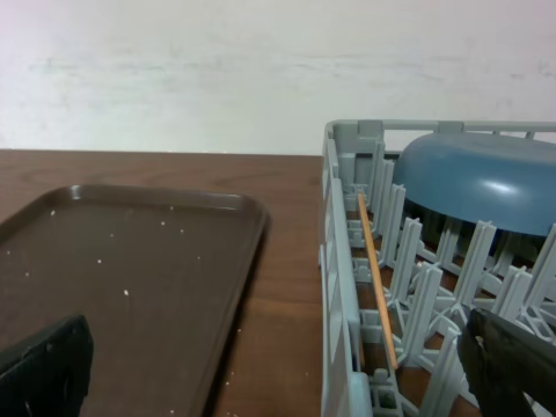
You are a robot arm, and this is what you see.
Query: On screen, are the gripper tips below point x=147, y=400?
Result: no
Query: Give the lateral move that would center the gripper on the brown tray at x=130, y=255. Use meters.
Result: 0.149 meters to the left
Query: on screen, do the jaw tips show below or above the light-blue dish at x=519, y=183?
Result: below
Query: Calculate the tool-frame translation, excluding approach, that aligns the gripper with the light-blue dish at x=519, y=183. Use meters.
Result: 0.191 meters to the right and 0.032 meters down
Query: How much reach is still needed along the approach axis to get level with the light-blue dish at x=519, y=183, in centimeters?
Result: 19.8 centimeters
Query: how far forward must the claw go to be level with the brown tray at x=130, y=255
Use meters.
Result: 0.266 meters
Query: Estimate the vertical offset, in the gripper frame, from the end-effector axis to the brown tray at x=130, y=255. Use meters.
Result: 0.140 meters down
